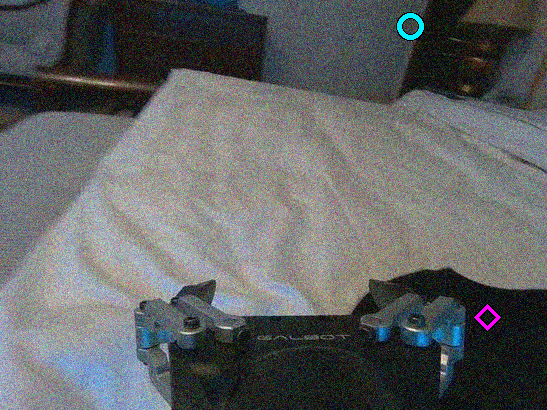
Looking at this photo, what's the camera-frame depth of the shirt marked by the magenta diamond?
0.38 m
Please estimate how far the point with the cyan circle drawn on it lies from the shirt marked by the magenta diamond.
3.53 m
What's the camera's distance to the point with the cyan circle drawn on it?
3.19 m
